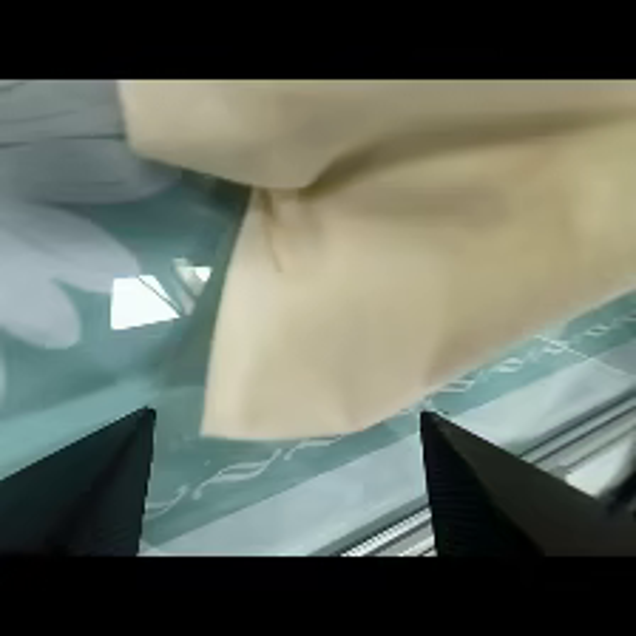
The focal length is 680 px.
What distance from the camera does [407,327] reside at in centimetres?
22.0

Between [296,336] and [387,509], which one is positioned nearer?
[296,336]

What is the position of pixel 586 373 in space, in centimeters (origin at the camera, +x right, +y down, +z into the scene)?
(15.7, 2.4, 37.0)

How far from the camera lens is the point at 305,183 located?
0.167 m

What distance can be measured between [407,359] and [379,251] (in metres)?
0.047

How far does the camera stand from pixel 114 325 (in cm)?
16.2

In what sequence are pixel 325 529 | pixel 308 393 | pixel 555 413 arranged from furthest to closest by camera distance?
pixel 555 413 → pixel 325 529 → pixel 308 393

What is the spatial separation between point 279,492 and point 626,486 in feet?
1.328

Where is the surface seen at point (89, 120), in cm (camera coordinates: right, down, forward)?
(-4.0, -4.1, 13.3)

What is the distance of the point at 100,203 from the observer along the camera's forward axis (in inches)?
5.65

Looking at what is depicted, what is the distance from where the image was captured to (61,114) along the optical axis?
0.425 feet

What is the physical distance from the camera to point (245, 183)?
159mm

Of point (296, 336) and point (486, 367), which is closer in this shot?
point (296, 336)

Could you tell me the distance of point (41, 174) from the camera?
13.3 cm

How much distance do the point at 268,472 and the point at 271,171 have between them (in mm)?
114

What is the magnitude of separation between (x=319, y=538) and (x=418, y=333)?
10.5 centimetres

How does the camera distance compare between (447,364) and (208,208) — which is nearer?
(208,208)

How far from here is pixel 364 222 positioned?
18.9 centimetres

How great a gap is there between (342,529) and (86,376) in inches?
6.28

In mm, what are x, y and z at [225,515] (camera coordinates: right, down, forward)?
(-24, 63, 231)

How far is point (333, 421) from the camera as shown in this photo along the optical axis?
221 mm

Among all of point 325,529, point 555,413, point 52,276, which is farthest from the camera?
point 555,413
